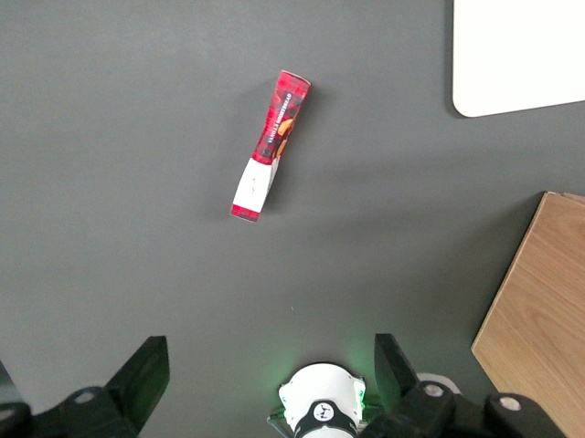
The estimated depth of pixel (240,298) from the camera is 70 centimeters.
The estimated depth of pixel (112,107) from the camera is 56 centimeters.
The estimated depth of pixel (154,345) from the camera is 14 centimeters.
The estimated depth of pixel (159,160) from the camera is 59 centimeters.
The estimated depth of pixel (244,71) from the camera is 54 centimeters.
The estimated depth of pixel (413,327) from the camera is 72 centimeters.
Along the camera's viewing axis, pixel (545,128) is 57 centimeters out.
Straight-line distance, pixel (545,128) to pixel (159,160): 64 centimeters.
